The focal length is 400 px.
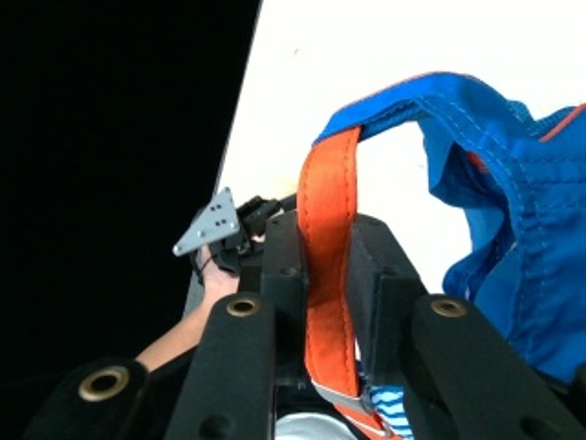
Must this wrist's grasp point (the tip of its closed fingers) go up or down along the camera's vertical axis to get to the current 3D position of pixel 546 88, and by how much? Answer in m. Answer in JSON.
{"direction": "up", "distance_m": 0.124}

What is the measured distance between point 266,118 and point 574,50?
39.3 centimetres

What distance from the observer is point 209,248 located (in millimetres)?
458

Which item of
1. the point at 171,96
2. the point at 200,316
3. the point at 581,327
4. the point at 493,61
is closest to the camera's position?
the point at 581,327

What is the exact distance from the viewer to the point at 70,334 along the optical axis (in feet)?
3.623

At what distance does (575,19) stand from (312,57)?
31.2 centimetres

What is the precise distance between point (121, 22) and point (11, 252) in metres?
0.584

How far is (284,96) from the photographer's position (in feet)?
1.940

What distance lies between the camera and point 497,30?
1.278 feet

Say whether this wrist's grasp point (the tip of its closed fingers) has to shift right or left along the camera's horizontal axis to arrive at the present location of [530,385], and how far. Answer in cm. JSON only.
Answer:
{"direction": "right", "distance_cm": 2.4}

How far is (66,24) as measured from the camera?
814 millimetres

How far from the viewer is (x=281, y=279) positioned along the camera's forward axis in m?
0.078

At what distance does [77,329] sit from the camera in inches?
43.75

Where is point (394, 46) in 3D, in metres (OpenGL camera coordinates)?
(0.120, 0.204, -0.468)

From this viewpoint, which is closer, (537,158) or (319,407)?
(537,158)

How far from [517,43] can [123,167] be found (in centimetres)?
89.7

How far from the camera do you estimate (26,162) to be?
86.2cm

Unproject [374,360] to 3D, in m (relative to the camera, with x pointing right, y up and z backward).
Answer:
(0.017, -0.029, -0.081)

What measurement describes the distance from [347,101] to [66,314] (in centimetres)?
97.7

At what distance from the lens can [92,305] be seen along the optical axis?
111.2 centimetres

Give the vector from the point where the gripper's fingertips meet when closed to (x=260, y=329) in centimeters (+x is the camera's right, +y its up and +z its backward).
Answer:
(-1.3, -1.2, 4.5)

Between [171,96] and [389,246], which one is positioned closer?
[389,246]

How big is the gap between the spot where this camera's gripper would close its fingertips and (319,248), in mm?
2

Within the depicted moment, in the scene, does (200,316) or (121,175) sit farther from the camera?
(121,175)

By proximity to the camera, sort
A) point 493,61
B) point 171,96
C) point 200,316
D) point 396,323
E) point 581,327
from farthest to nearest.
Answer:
point 171,96 → point 200,316 → point 493,61 → point 581,327 → point 396,323

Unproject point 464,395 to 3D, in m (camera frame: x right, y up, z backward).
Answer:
(0.023, -0.023, -0.053)

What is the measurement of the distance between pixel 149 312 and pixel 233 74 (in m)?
0.762
